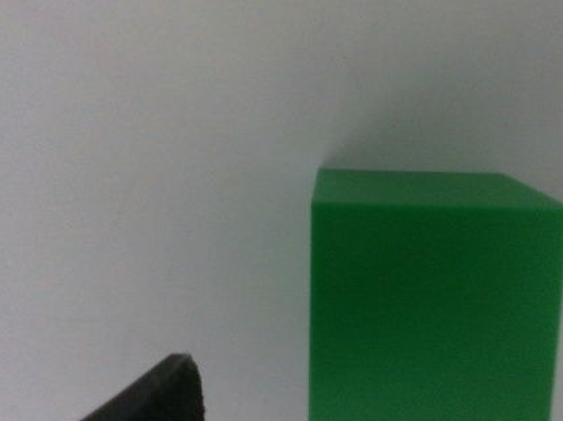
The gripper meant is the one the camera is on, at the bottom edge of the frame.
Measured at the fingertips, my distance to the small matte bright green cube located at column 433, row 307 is 0.8 in.
